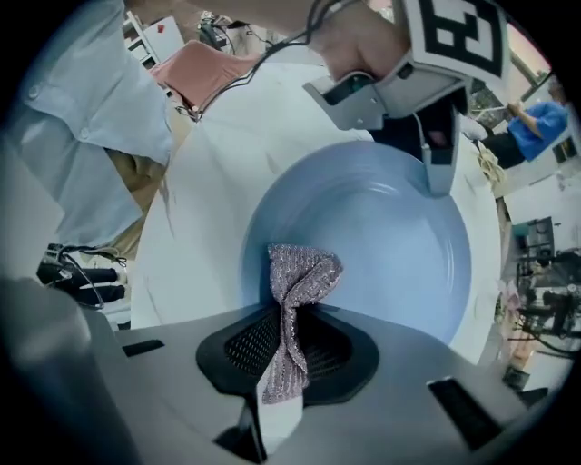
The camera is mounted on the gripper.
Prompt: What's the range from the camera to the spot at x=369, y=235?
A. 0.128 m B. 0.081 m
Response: A. 0.128 m

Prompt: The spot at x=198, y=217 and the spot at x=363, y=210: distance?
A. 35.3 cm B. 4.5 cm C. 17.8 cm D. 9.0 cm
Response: C. 17.8 cm

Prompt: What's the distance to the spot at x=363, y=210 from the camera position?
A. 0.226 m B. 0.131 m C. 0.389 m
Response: B. 0.131 m

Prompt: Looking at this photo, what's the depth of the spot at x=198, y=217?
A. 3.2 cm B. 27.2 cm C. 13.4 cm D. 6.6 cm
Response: C. 13.4 cm

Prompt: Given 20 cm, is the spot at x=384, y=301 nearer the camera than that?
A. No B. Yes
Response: B. Yes

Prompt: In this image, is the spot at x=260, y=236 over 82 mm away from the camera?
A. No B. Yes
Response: B. Yes

